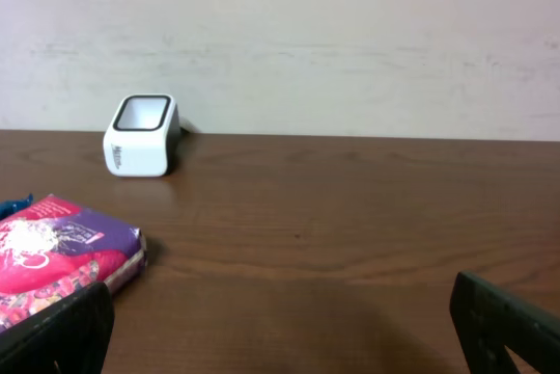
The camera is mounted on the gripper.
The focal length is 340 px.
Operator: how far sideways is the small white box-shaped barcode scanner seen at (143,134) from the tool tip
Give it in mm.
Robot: left 183 millimetres
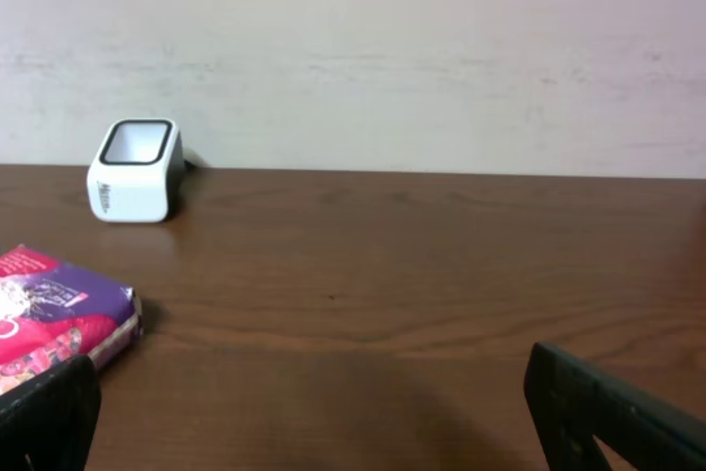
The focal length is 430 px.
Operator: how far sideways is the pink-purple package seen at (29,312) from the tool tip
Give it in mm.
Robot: left 174 millimetres
